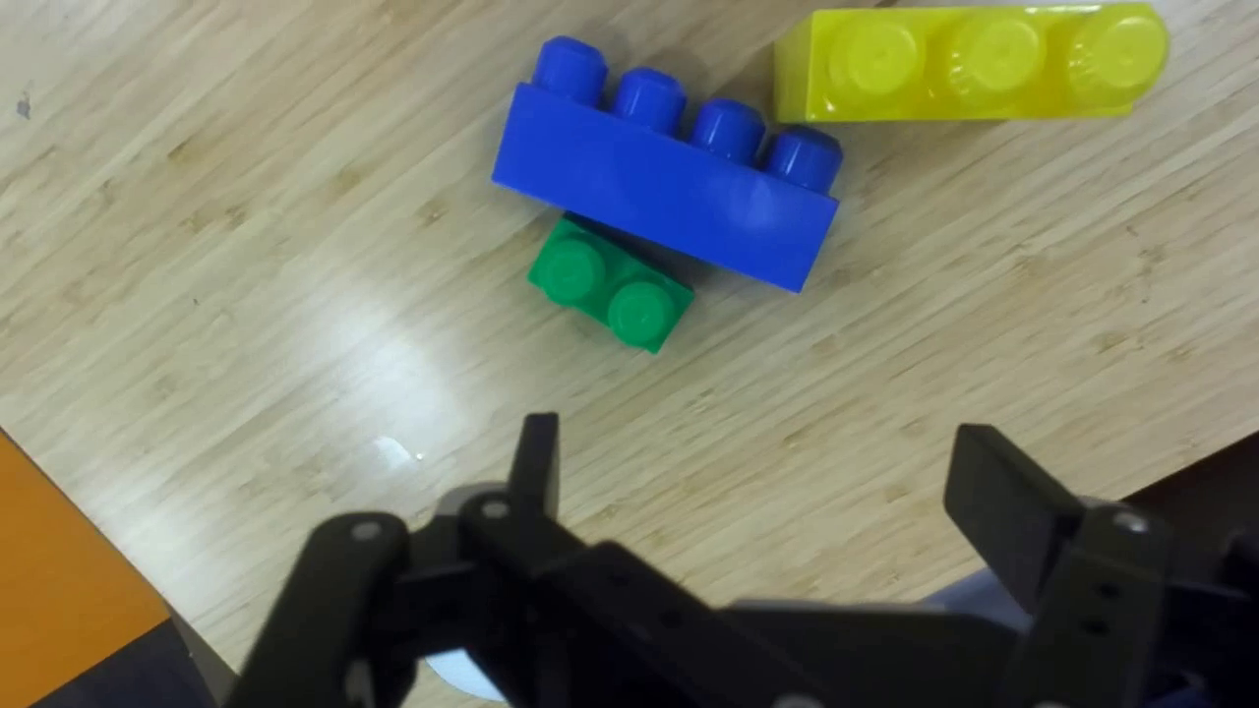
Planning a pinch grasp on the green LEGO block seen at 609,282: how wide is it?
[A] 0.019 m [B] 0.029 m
B
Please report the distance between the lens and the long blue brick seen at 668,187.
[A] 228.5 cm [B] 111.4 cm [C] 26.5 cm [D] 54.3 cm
C
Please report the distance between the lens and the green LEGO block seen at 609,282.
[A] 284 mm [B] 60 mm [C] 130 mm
A
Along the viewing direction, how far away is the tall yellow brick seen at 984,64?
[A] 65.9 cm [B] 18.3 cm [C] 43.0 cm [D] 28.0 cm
B
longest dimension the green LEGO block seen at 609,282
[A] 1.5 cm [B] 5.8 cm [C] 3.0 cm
B
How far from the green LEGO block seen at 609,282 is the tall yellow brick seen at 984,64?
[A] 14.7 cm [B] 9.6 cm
A
